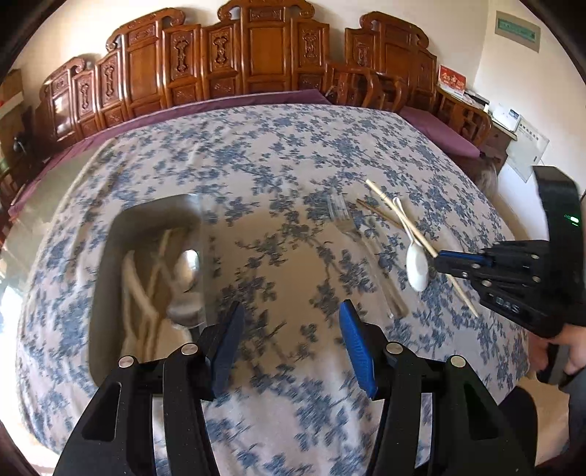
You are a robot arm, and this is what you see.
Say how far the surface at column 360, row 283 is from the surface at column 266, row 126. Close to 16.4 inches.
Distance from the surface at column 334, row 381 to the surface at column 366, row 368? The distance is about 5.0 inches.
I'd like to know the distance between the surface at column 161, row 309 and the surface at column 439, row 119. It comes to 68.3 inches.
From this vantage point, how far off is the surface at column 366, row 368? It's about 2.9 inches away.
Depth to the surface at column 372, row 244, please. Roughly 10.7 inches.
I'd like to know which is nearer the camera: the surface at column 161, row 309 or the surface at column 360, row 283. The surface at column 161, row 309 is nearer.
